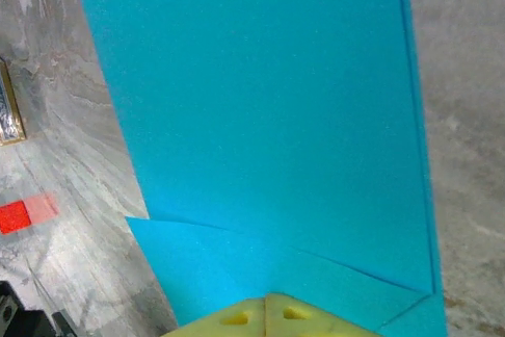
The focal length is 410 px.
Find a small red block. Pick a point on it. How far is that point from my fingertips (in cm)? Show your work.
Where the fingertips would meet: at (266, 316), depth ~ 9.3 cm
Small red block: at (9, 216), depth ~ 43.5 cm
Forward = object depth - fingertip depth = 43.5 - 9.3 = 34.2 cm
Right of the fingertips ~ -27.4 cm
Down from the fingertips ~ 2.3 cm
Distance = sqrt(forward**2 + right**2 + down**2) = sqrt(34.2**2 + (-27.4)**2 + 2.3**2) = 43.9 cm
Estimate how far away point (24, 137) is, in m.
0.293
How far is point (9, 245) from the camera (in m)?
0.675
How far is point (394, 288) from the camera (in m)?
0.065
